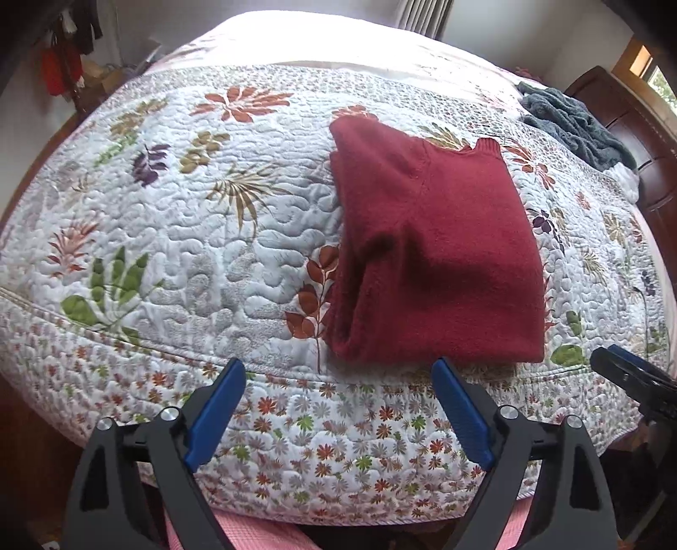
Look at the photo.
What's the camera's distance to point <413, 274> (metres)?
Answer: I'd estimate 0.195 m.
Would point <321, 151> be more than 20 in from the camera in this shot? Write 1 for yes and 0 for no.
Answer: 0
